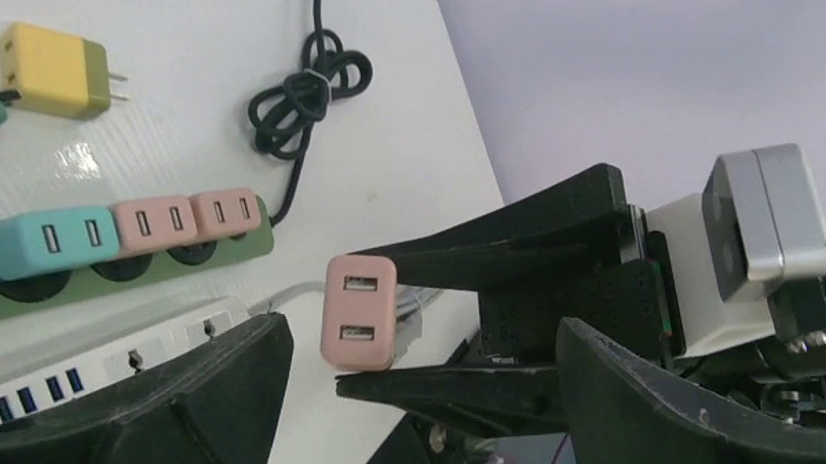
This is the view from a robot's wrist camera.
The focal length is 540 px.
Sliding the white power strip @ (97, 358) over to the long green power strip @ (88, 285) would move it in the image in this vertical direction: up.
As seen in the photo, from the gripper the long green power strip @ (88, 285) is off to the left.
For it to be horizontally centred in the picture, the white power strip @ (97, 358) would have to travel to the right.
